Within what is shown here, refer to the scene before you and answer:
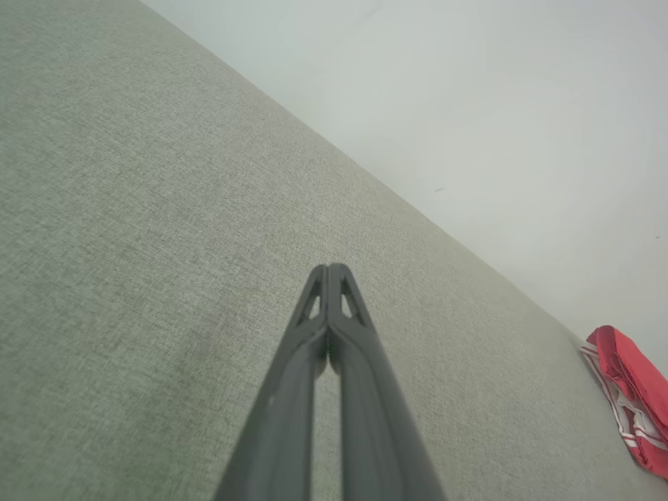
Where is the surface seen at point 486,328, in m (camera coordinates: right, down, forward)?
(0.148, 0.076, 0.326)

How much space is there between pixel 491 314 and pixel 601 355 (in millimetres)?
254

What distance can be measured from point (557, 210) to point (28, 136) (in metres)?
0.727

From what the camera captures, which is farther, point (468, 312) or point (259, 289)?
point (468, 312)

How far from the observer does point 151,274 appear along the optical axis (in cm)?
15.4

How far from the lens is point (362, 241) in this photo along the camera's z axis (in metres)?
0.282

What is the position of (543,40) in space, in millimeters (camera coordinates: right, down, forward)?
(294, -296, 480)

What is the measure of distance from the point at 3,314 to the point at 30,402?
0.034 meters

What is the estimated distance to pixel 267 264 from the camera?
20.0 cm

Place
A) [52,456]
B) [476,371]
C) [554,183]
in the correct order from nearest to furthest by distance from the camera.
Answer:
[52,456], [476,371], [554,183]

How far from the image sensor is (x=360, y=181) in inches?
14.97

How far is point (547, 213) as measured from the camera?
628 millimetres

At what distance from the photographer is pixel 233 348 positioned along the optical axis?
157 millimetres

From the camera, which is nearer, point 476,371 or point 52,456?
point 52,456

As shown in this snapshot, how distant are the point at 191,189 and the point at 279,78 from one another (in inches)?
15.98

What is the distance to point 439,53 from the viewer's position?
50.1 cm

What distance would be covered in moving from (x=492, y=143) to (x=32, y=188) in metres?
0.598

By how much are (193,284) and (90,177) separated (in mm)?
75

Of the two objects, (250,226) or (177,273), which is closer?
(177,273)

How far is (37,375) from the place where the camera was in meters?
0.110

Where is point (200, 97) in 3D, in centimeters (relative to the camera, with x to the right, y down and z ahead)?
(-11.0, -12.6, 27.6)

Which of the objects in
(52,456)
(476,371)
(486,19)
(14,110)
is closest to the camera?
(52,456)

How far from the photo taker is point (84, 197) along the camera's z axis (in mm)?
156
